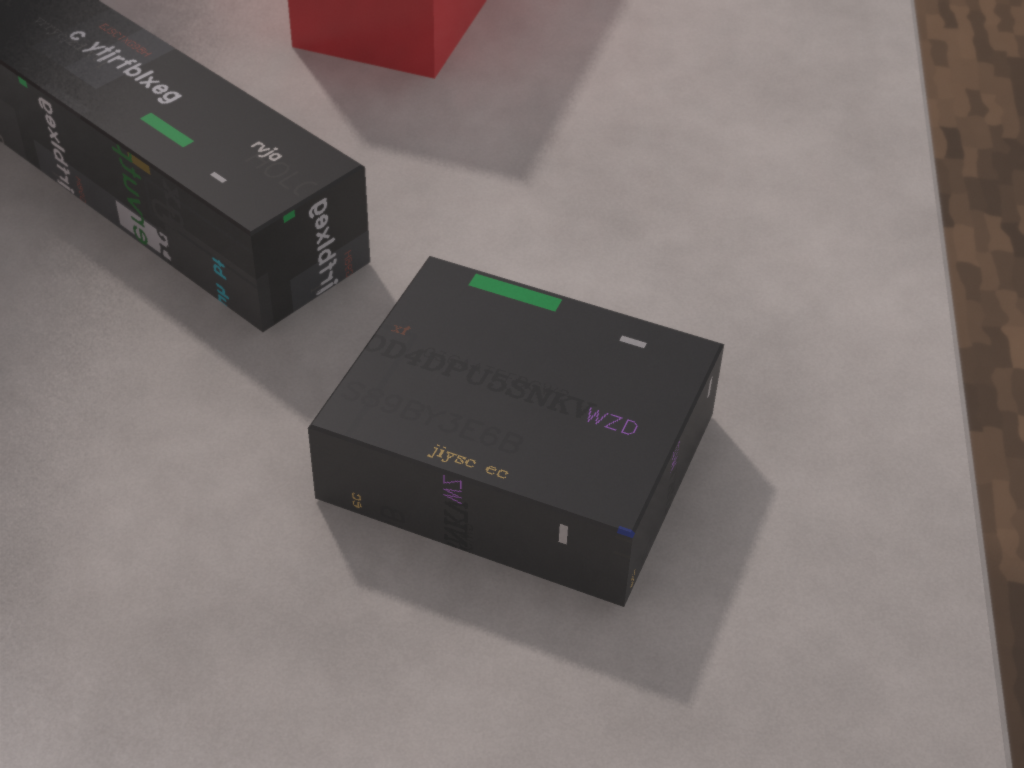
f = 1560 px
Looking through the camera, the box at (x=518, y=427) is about 0.38 m away.
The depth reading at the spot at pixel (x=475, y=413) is 0.38 m.
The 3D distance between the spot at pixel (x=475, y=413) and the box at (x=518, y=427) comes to 0.01 m.
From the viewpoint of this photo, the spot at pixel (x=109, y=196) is 0.47 m away.
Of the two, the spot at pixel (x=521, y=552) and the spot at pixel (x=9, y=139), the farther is the spot at pixel (x=9, y=139).
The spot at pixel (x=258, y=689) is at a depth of 0.36 m.
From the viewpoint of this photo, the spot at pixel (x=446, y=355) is 0.40 m away.
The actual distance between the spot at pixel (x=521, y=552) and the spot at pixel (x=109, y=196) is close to 0.18 m.
